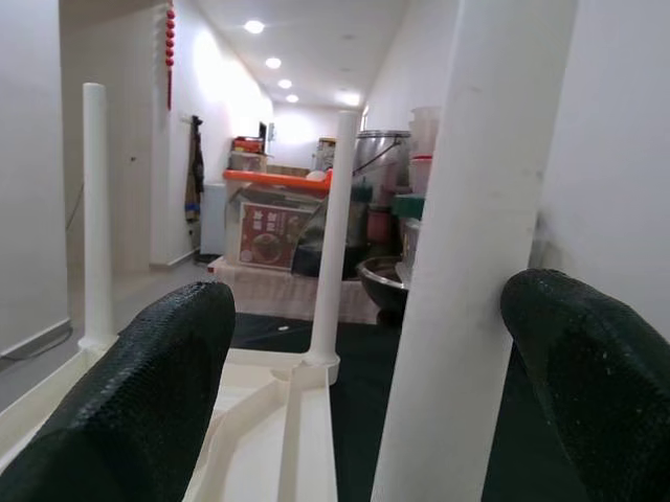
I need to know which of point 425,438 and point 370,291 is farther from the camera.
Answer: point 370,291
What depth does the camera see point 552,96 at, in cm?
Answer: 9.8 centimetres
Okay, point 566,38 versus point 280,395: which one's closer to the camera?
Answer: point 566,38
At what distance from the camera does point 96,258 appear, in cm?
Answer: 54.9 centimetres
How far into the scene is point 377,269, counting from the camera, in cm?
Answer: 109.1 centimetres
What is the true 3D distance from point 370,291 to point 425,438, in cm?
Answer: 92.2 centimetres
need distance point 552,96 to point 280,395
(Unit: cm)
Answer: 51.5 centimetres
